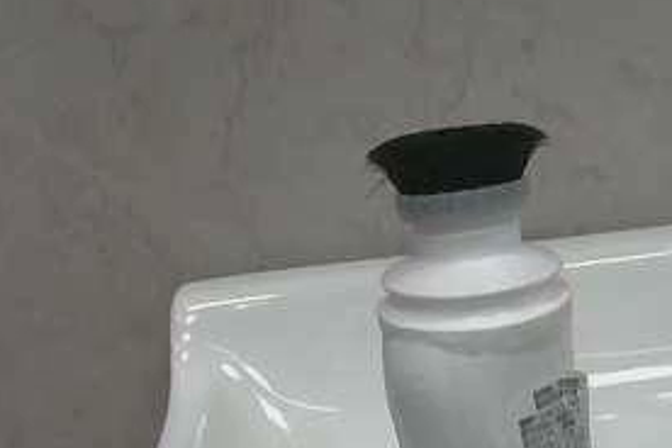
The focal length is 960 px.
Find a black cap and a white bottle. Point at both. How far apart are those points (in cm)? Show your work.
Black cap: pixel (439, 161), depth ≈ 17.5 cm
White bottle: pixel (488, 400), depth ≈ 17.6 cm
Difference in the image plane ≈ 4.5 cm
Depth difference = 17.6 - 17.5 = 0.1 cm
Straight-line distance = sqrt(difference in the image plane^2 + depth difference^2) = sqrt(4.5^2 + 0.1^2) = 4.5 cm
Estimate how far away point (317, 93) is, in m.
0.35
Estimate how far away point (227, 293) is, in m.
0.35
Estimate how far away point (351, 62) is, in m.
0.35
